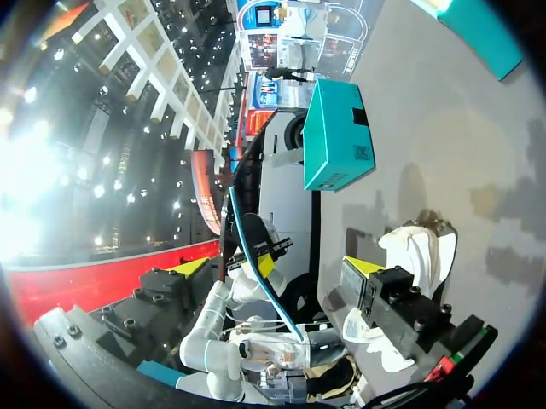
Does the insole seen at (248,227) lie farther from the camera than point (222,75)? Yes or no? Answer: no
How much is the distance from the insole seen at (248,227) to point (361,257)? (in centimetres) Digits only. Answer: 36.9
Which is farther from the spot the photo was taken from, point (320,120) or point (170,312)? Answer: point (320,120)
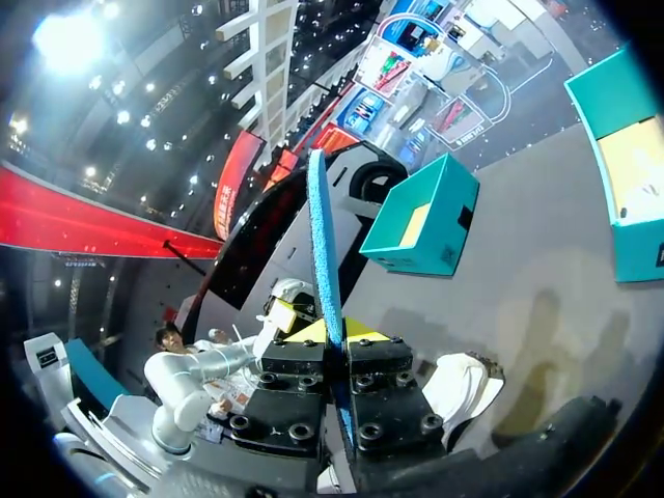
Does point (229,266) lie farther from the camera than the insole seen at (323,249)? Yes or no? Answer: yes
How much is the distance from point (273,247) to the insole seen at (323,249)? (in centimetres) Digits only. Answer: 265.3
Which is farther from the spot the photo was taken from, point (403,402) or point (177,226)? Answer: point (177,226)
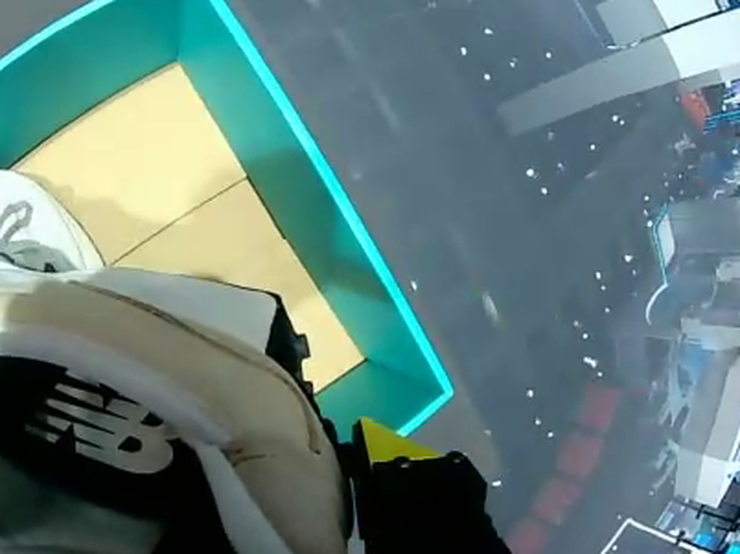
Does point (374,317) lie farther from the camera than point (269,131)? Yes or no? Answer: yes
How much is the distance from point (173,264) to point (374,317)? (in centimetres) Digits only. Answer: 18.2
Which is farther from the spot the photo was taken from, point (505,148) or point (186,102)? Answer: point (505,148)
